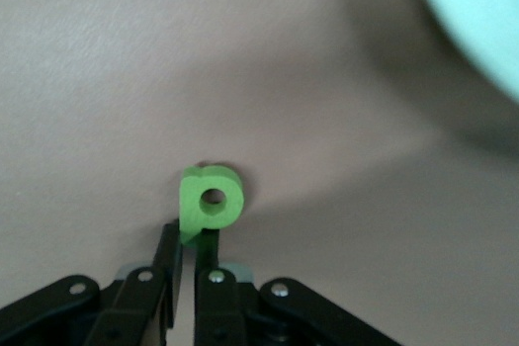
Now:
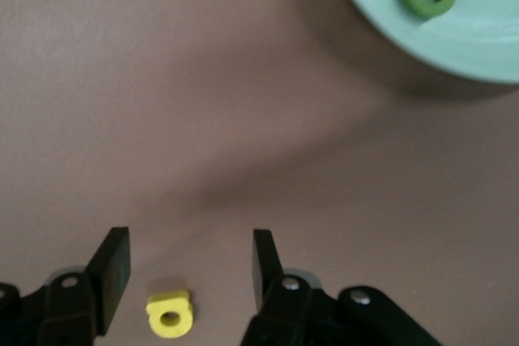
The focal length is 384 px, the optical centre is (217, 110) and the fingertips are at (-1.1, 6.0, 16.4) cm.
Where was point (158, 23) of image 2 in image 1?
[172, 35]
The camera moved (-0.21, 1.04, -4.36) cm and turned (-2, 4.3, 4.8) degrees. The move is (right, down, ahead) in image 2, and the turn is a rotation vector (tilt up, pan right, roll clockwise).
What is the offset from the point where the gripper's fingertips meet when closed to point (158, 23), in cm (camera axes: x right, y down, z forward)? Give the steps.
Match in image 1: (172, 35)
Lens distortion: small
With the camera's turn undone = (172, 35) rotated by (2, -4.3, -4.8) degrees = (135, 25)
Parallax in x = 135 - 158 = -23 px
Pixels from centre = 135 - 217 = -82 px
Depth = (focal length * move right - pixels from centre * move ahead) / parallax = (384 * (-0.21) - (-82) * (-4.36)) / (-23) = (-80.64 - 357.52) / (-23) = -438.16 / (-23) = 19.1 cm
Right of the camera = (x - centre x) * depth / focal length = (158 - 217) * 19.1 / 384 = -2.9 cm
Down from the camera = (y - centre y) * depth / focal length = (23 - 110) * 19.1 / 384 = -4.3 cm
Offset = (right, down, depth) - fingertips = (-2.9, -4.3, 19.1) - (-1.1, 6.0, 16.4) = (-1.8, -10.3, 2.7) cm
Is that point where the fingertips would close? no
